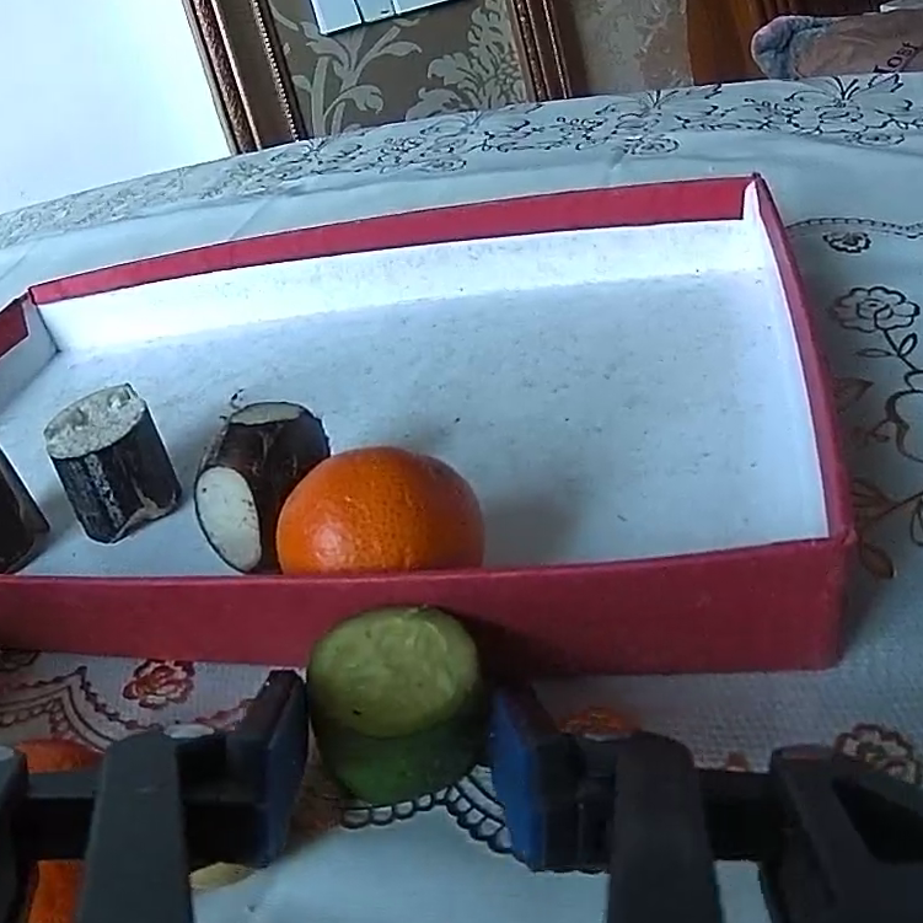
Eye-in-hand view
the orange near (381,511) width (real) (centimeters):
2.7
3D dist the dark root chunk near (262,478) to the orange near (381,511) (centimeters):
4.0
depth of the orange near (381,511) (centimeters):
17.9
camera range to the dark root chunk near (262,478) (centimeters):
20.7
